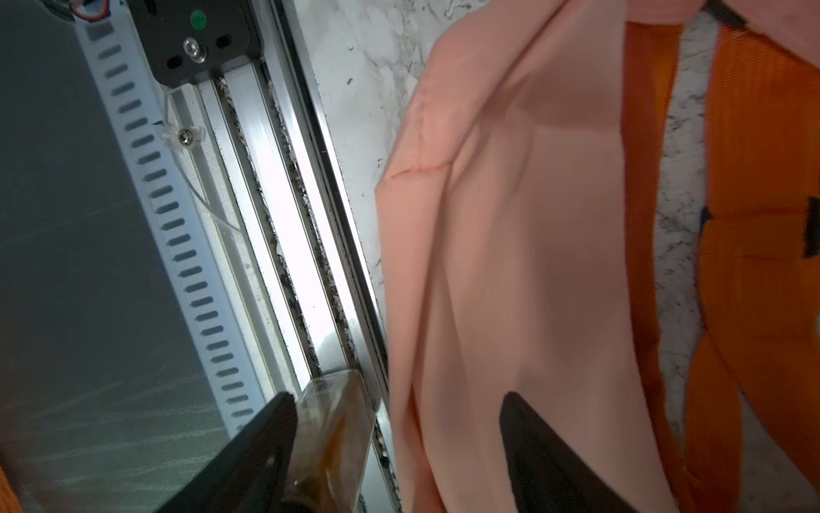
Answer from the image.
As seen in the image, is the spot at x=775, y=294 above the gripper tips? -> Yes.
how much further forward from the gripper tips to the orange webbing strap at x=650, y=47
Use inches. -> Estimated 5in.
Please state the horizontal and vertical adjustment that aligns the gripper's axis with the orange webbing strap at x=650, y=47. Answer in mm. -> It's 134mm to the right and 110mm up.
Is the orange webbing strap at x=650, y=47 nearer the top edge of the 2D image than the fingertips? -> Yes.
